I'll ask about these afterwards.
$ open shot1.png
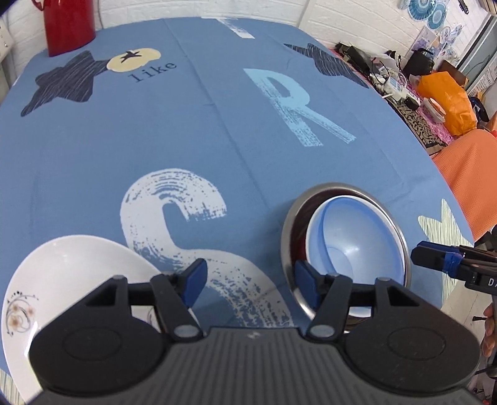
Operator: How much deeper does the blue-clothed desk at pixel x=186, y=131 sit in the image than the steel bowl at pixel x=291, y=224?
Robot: 9 cm
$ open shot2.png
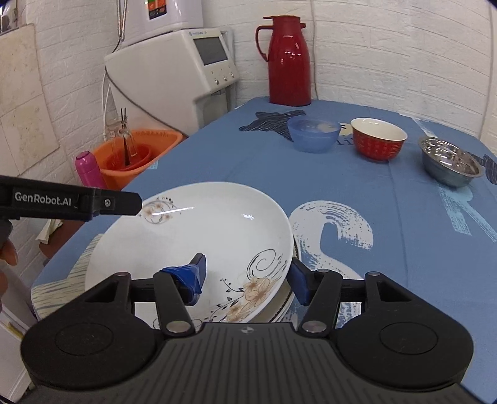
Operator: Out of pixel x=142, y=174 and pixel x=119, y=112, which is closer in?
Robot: pixel x=142, y=174
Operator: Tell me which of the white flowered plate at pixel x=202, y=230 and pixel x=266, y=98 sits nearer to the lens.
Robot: the white flowered plate at pixel x=202, y=230
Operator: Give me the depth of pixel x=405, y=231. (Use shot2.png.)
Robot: 23 cm
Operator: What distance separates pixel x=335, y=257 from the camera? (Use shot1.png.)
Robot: 20 cm
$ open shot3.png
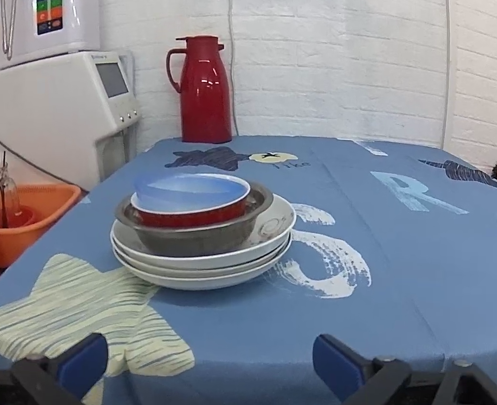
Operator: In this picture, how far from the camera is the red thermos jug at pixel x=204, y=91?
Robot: 91 cm
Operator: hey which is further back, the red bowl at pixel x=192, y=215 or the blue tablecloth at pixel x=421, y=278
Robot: the blue tablecloth
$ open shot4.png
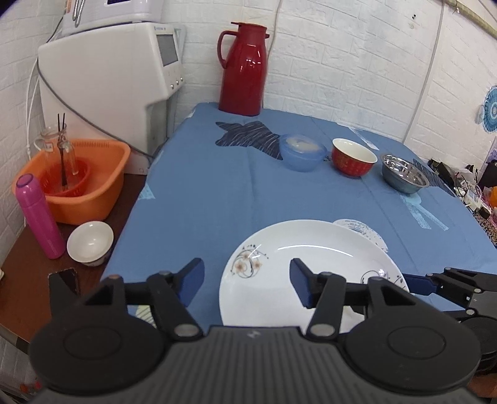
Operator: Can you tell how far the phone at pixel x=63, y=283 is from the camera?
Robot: 32 cm
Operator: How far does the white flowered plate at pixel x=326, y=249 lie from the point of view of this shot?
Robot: 24 cm
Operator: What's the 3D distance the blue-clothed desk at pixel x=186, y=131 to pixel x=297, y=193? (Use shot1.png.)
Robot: 15 cm
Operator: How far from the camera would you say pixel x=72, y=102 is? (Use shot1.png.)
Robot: 24 cm
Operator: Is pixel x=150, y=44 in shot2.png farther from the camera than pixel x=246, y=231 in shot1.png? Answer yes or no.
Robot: yes
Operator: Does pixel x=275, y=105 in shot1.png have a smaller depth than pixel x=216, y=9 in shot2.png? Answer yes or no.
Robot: yes
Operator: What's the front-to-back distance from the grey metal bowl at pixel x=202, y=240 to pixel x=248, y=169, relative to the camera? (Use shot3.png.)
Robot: 41 cm
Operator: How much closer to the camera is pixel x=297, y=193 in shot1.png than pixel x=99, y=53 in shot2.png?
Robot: 42 cm
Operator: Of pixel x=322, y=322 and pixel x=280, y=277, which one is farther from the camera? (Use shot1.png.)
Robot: pixel x=280, y=277
